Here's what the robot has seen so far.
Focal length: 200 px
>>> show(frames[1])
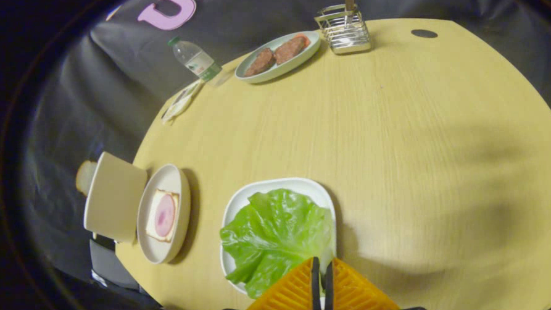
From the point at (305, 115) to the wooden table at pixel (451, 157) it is 20.6cm.
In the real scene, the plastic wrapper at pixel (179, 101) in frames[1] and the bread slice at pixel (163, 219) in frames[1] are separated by 48.3cm, point to point.
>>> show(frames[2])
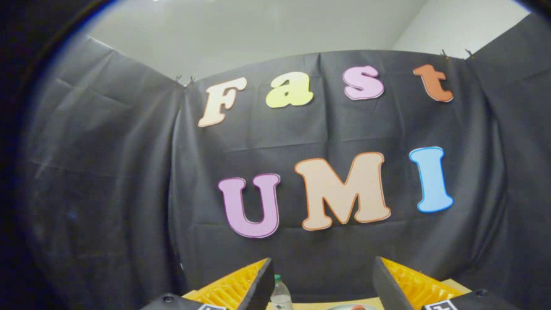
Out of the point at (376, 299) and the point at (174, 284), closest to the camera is the point at (376, 299).
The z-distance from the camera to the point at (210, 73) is 198.6cm.
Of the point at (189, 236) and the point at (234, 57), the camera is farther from the point at (234, 57).
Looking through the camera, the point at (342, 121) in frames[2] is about 85.1cm away.
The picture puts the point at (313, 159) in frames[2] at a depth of 83.5cm.
